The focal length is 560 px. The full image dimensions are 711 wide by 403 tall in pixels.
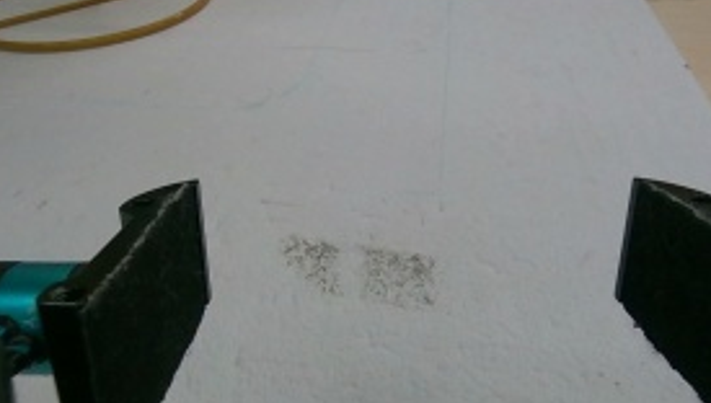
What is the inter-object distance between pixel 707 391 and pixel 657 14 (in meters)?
0.385

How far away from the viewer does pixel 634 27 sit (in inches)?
12.90

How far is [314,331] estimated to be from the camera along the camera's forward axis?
0.538 feet

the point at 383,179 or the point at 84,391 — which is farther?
the point at 383,179

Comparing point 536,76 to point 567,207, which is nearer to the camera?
point 567,207

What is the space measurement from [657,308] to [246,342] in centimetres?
10.9

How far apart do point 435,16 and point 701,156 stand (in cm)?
17.7

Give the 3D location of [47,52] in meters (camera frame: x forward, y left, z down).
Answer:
(0.318, 0.176, -0.085)

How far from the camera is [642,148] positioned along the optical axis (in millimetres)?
232

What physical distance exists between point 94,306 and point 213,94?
0.222 m

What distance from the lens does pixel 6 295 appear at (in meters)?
0.074

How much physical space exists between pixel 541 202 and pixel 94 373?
173mm

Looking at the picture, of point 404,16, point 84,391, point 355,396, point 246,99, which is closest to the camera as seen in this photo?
point 84,391

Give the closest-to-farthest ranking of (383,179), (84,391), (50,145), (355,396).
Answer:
1. (84,391)
2. (355,396)
3. (383,179)
4. (50,145)

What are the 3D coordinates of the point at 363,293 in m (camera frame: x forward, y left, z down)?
(0.174, -0.002, 0.028)

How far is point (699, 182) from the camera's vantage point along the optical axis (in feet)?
0.706

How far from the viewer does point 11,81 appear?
290 millimetres

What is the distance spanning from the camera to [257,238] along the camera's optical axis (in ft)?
0.638

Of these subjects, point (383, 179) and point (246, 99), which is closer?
point (383, 179)

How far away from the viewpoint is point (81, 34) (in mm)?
336

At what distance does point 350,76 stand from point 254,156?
0.081m

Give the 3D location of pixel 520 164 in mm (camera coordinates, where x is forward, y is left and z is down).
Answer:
(225, -66, -15)

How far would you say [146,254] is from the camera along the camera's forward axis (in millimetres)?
79
